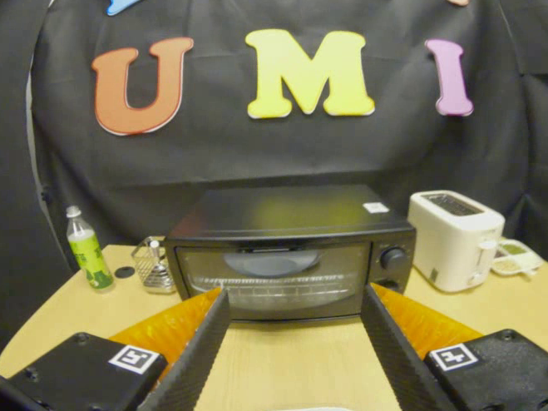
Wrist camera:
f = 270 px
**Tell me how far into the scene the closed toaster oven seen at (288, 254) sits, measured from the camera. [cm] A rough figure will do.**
31 centimeters

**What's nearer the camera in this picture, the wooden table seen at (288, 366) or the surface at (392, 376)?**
the surface at (392, 376)

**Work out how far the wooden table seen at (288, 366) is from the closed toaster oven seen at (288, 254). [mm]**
188 millimeters

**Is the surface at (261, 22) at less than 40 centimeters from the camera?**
no

